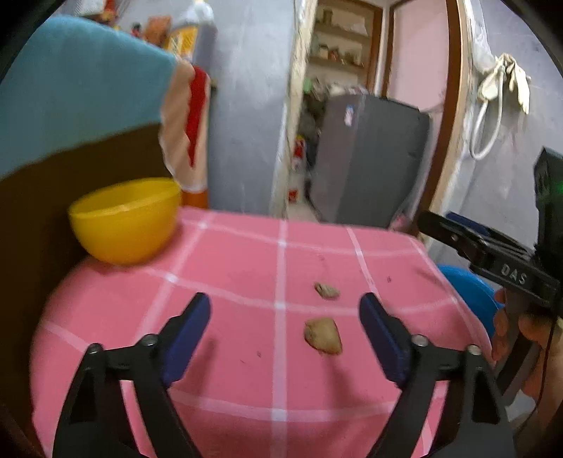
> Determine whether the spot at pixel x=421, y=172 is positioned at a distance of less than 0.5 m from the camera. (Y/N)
N
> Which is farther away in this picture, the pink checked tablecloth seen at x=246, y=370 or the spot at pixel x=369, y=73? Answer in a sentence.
Comparing the pink checked tablecloth seen at x=246, y=370 with the spot at pixel x=369, y=73, the object at greater depth is the spot at pixel x=369, y=73.
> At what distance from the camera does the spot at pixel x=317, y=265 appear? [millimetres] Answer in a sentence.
The spot at pixel x=317, y=265 lies at roughly 249 mm from the camera.
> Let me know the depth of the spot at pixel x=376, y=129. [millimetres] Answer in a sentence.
The spot at pixel x=376, y=129 lies at roughly 919 mm from the camera.
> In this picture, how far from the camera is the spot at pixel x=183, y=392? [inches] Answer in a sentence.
The estimated depth of the spot at pixel x=183, y=392 from the camera is 4.0 in.
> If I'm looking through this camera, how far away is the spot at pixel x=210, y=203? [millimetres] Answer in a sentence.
The distance from the camera to the spot at pixel x=210, y=203 is 683 mm.
